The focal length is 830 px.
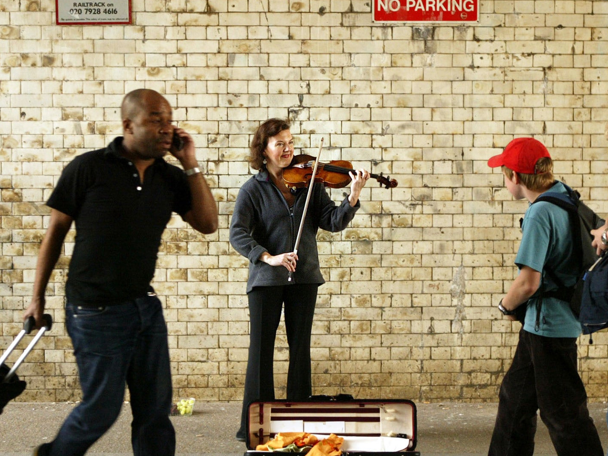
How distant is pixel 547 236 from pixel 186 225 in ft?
10.7

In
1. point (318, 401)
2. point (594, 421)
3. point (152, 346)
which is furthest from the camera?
point (594, 421)

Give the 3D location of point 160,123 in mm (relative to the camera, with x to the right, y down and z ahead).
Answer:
(-601, -437, 3467)

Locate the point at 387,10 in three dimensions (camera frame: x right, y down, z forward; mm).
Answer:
(633, -1649, 6355)

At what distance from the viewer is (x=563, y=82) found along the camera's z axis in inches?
254

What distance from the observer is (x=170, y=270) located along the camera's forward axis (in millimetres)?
6411

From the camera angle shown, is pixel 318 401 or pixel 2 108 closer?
pixel 318 401

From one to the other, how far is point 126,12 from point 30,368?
281 centimetres

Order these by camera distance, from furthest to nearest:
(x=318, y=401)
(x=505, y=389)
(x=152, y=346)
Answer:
1. (x=318, y=401)
2. (x=505, y=389)
3. (x=152, y=346)

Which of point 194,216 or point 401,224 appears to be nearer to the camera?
point 194,216

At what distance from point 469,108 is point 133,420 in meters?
3.92

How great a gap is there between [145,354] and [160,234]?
20.6 inches

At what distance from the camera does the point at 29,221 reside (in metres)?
6.34

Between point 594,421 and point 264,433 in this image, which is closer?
point 264,433

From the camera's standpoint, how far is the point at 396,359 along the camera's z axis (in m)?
6.45

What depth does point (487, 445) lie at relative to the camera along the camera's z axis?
17.1 ft

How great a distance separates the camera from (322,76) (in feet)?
20.9

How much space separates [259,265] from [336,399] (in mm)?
934

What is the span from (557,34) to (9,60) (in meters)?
4.18

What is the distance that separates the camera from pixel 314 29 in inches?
250

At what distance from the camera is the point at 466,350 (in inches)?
255

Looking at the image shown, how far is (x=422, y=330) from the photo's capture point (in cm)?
647

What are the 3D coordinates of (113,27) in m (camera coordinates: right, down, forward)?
(-1.44, -1.52, 6.28)
